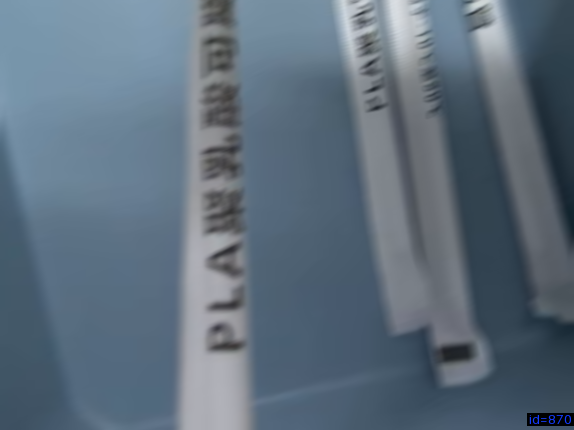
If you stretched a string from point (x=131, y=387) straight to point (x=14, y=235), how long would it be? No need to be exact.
6 cm

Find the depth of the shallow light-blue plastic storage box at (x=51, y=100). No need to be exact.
18 cm

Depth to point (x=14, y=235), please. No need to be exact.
18 cm

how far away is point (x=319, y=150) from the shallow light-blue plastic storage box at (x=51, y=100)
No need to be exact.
9 cm

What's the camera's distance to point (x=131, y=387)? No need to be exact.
18 cm

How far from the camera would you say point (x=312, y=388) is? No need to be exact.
18 cm

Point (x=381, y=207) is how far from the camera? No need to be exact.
17 cm

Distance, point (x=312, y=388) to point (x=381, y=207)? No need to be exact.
6 cm

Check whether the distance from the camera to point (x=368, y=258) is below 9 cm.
No

